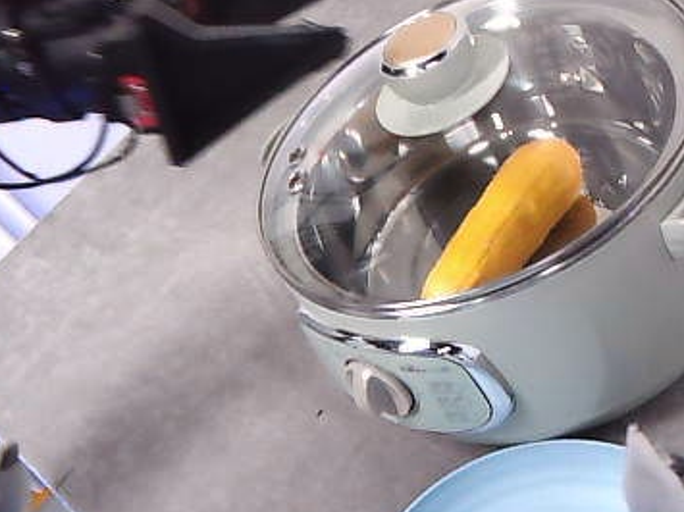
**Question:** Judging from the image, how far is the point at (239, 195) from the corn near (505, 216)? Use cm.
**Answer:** about 35.5 centimetres

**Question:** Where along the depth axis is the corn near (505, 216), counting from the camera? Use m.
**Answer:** about 0.475 metres

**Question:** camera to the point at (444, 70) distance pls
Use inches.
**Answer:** about 16.2 inches

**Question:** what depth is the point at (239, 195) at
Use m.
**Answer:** about 0.779 metres

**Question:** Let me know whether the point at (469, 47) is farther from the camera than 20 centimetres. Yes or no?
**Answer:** yes

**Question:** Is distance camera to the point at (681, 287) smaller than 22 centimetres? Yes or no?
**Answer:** no

